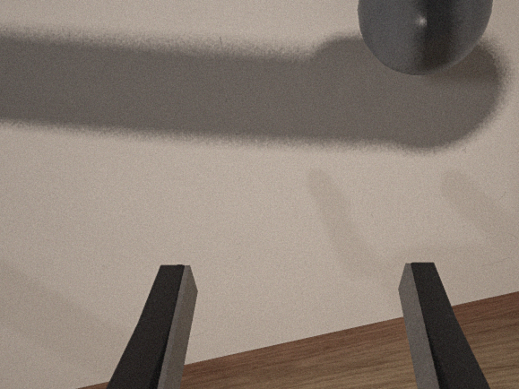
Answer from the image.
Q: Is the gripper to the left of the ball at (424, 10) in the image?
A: yes
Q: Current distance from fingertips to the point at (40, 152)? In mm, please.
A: 231 mm
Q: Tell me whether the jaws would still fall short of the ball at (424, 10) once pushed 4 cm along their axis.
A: yes
